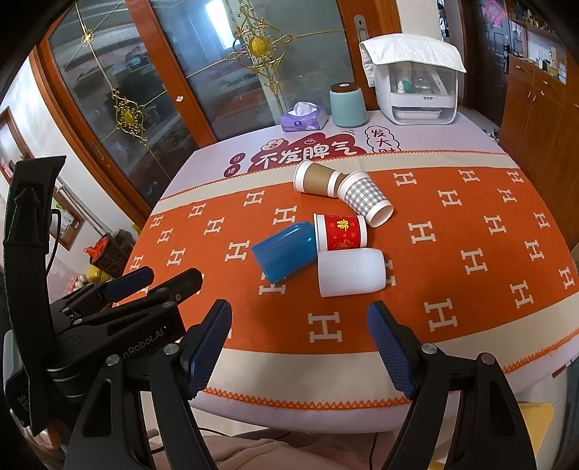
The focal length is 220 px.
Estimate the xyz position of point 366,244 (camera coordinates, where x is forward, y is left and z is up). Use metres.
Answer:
(0.340, -0.105, 0.007)

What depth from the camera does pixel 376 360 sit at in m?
0.262

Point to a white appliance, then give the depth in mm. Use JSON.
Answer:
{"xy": [416, 87], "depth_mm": 461}

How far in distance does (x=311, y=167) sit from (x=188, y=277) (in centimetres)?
34.8

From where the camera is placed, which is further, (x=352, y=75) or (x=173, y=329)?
(x=352, y=75)

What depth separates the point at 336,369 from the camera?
0.882 feet

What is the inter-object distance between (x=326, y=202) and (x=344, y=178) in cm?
6.5

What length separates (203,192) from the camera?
1.973 ft

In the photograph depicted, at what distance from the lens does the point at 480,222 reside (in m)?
0.325

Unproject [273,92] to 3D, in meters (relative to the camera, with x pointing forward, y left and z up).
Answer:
(0.687, 0.098, 0.595)

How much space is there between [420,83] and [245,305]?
751 millimetres

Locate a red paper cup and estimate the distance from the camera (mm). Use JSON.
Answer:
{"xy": [342, 232], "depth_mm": 328}

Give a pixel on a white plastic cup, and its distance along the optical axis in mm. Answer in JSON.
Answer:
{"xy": [349, 272], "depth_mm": 291}

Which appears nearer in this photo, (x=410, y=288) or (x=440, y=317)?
(x=440, y=317)

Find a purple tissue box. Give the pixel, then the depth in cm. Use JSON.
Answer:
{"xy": [304, 119], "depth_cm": 63.1}

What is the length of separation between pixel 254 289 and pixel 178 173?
66.5 cm

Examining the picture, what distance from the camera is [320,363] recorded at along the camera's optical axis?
0.279 m

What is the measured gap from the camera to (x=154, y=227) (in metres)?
0.581

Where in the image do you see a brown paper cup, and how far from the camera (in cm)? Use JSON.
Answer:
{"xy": [317, 178], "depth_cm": 42.1}

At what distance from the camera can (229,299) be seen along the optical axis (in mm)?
374

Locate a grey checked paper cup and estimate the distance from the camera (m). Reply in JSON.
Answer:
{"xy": [366, 198], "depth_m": 0.353}

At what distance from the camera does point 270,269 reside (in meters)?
0.338

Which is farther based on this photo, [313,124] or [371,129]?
[313,124]
